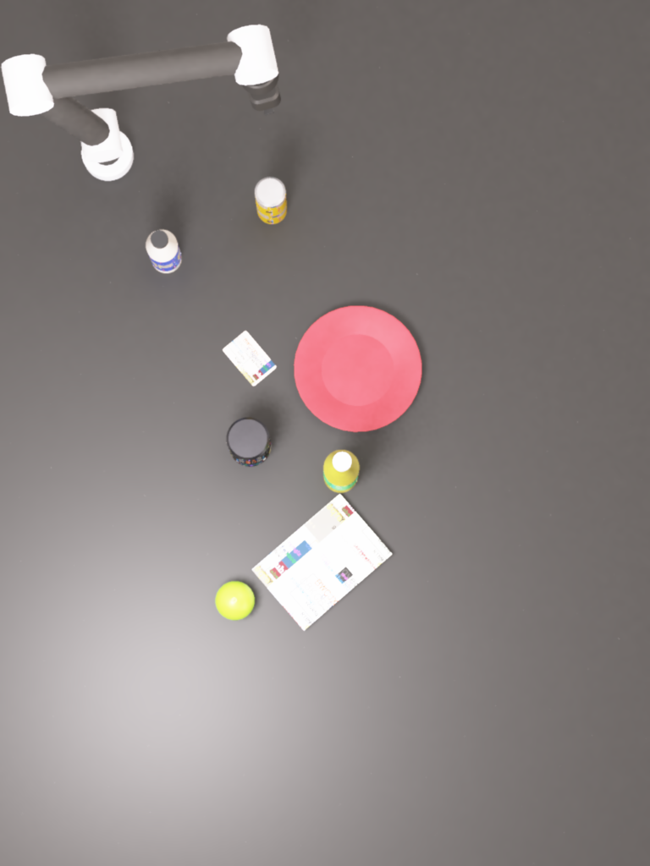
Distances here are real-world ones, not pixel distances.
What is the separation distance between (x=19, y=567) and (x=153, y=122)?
833 millimetres

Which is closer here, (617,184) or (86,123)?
(86,123)

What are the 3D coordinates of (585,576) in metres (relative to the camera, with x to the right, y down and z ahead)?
(0.454, 0.250, 3.290)

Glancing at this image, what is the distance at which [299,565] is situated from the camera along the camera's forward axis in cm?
327.8

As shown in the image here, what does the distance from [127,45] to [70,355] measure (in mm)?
577

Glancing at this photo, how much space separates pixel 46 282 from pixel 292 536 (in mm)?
631

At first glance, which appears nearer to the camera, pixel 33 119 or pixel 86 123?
pixel 86 123

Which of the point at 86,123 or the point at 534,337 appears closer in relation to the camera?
the point at 86,123

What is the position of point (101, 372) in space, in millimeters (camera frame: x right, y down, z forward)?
(-396, -107, 3333)

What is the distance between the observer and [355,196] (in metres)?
3.374

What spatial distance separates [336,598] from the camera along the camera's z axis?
10.732 feet

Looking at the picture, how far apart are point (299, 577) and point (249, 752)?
31.3cm

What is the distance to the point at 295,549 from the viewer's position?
10.766 feet

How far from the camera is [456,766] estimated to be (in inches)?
127.89

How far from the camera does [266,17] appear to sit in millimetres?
3415

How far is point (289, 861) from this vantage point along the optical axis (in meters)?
3.228

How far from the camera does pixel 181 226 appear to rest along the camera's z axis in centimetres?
336.6
